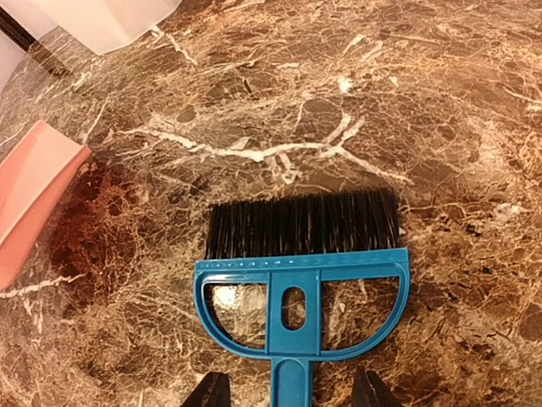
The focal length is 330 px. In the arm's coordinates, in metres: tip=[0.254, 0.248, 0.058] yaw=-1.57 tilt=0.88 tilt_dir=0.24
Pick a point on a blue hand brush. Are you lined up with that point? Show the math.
Blue hand brush: pixel (308, 241)
Spot straight below the gripper: (322, 375)
Offset right in the picture ~ -0.005 m
Offset up in the picture ~ 0.064 m
Picture right, in the arm's axes = (cos(yaw), sin(yaw)) = (cos(-1.57), sin(-1.57)) = (0.001, -1.000)
Picture up, in the arm's axes = (-sin(yaw), cos(yaw)) = (1.000, 0.001)
Move = offset right * picture right + offset up * picture up = -0.005 * (0.001, -1.000) + 0.064 * (1.000, 0.001) = (0.064, 0.005) m
Target = tip + move = (0.254, 0.248) + (0.064, 0.005) = (0.318, 0.253) m
Distance to move = sqrt(0.064**2 + 0.005**2) = 0.064 m
Lined up (within 0.02 m)? 0.064 >= 0.02, so no
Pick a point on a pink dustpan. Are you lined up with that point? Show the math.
Pink dustpan: pixel (30, 181)
Spot straight below the gripper: (322, 375)
Offset right in the picture ~ -0.234 m
Offset up in the picture ~ 0.127 m
Picture right, in the arm's axes = (cos(yaw), sin(yaw)) = (cos(-1.57), sin(-1.57)) = (0.001, -1.000)
Picture up, in the arm's axes = (-sin(yaw), cos(yaw)) = (1.000, 0.001)
Move = offset right * picture right + offset up * picture up = -0.234 * (0.001, -1.000) + 0.127 * (1.000, 0.001) = (0.127, 0.234) m
Target = tip + move = (0.254, 0.248) + (0.127, 0.234) = (0.381, 0.482) m
Distance to move = sqrt(0.127**2 + 0.234**2) = 0.266 m
Lined up (within 0.02 m)? 0.266 >= 0.02, so no
